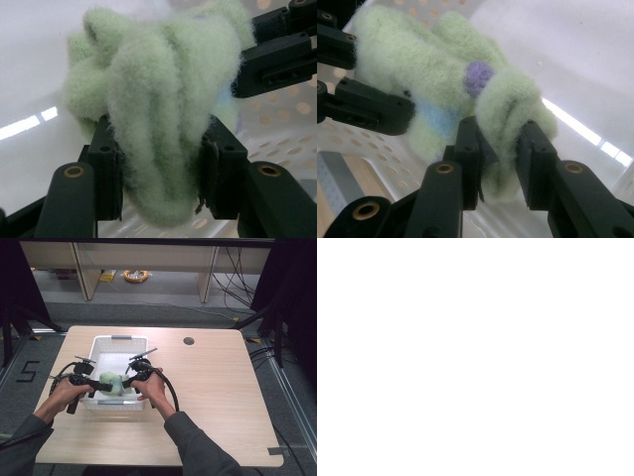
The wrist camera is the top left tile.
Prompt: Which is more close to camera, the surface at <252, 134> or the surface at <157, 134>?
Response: The surface at <157, 134>

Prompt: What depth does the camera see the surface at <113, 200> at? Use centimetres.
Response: ~7.4 centimeters

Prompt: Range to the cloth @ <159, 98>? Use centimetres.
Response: ~7.1 centimeters

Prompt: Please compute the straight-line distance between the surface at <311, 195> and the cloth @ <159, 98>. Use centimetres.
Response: ~9.0 centimeters

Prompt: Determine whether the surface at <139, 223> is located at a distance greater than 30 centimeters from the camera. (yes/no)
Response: No

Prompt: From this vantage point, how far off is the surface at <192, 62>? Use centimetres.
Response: ~7.2 centimeters

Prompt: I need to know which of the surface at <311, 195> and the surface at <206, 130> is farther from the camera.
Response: The surface at <311, 195>

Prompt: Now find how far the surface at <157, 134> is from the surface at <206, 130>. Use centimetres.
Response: ~1.6 centimeters

